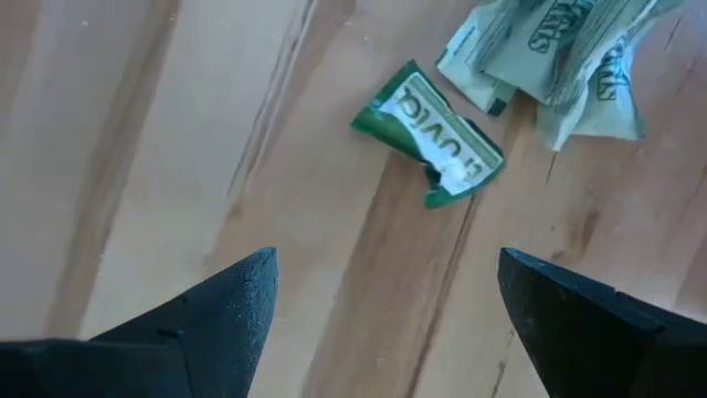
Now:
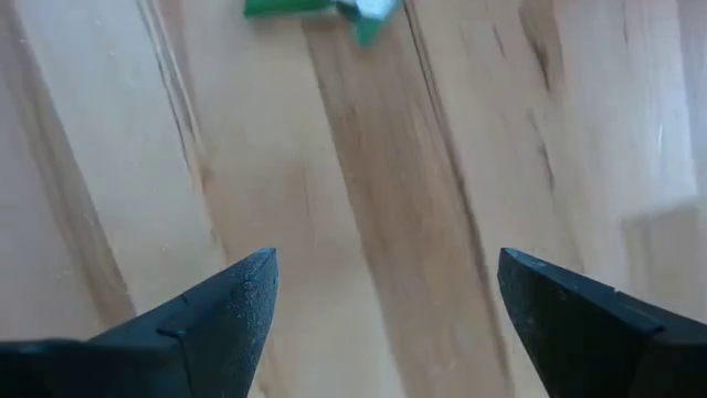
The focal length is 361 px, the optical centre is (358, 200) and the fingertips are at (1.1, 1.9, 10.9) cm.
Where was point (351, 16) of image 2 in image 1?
[431, 178]
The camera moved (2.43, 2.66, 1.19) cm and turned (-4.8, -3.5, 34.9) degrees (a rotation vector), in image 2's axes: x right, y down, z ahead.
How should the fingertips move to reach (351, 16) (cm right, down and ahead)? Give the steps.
In image 1: (431, 178)
Lens distortion: small
Corrected for the turn = (431, 178) rotated by (4.8, 3.5, -34.9) degrees = (418, 103)
Shift in y = 103 - 16 = 87 px
Pixels from centre = 103 - 200 = -97 px
Depth = (focal length × move down - pixels from centre × move ahead) / shift = (361 × 2.66 - (-97) × 1.19) / 87 = (960.26 - (-115.43)) / 87 = 1075.69 / 87 = 12.4 cm
Right of the camera = (x - centre x) × depth / focal length = (351 - 358) × 12.4 / 361 = -0.2 cm
Down from the camera = (y - centre y) × depth / focal length = (16 - 200) × 12.4 / 361 = -6.3 cm
From the fingertips = (right, down, depth) - fingertips = (-0.2, -6.3, 12.4) - (1.1, 1.9, 10.9) = (-1.3, -8.2, 1.5) cm
Between the fingers? no
